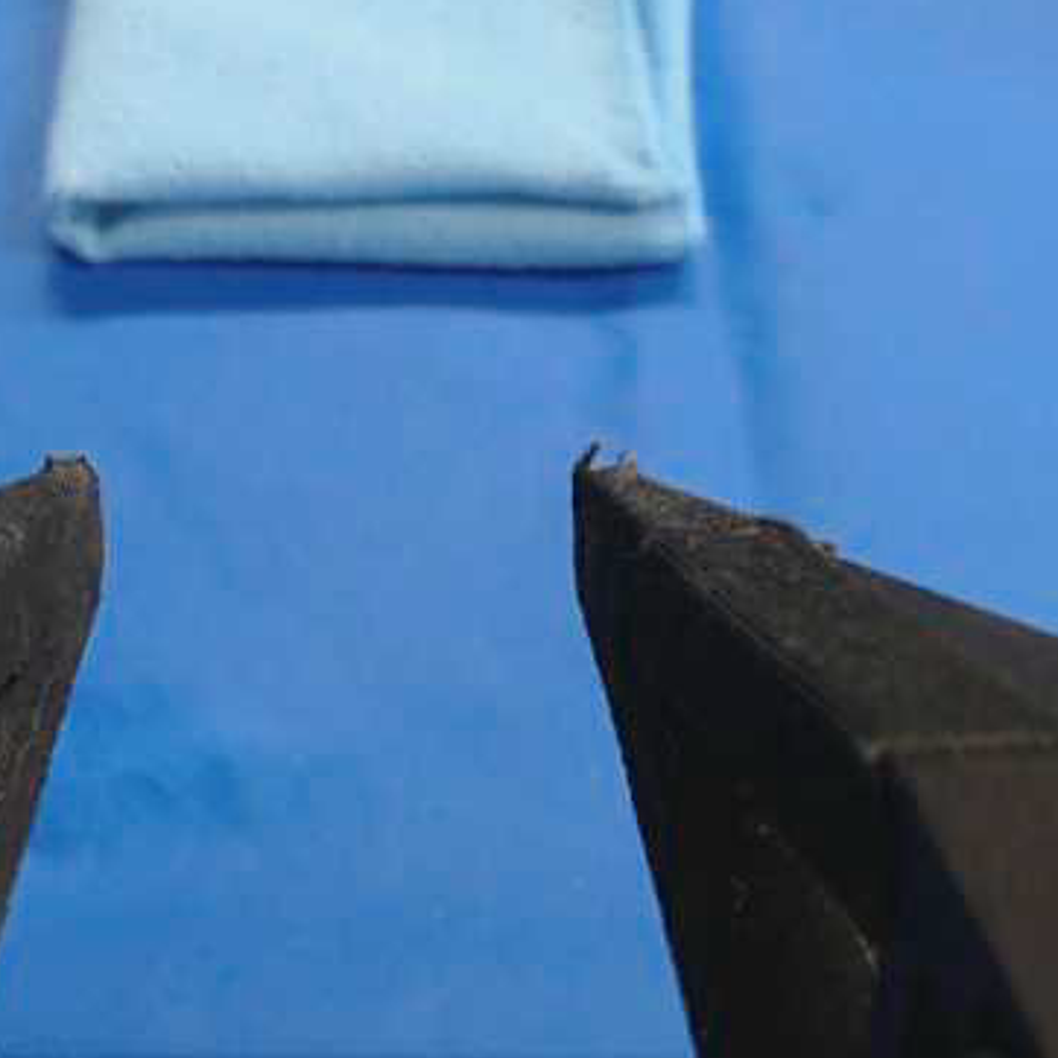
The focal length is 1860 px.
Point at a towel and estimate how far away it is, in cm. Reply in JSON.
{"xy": [375, 27], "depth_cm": 44.4}
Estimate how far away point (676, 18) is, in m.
0.443
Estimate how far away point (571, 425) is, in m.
0.377
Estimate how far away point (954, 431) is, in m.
0.374
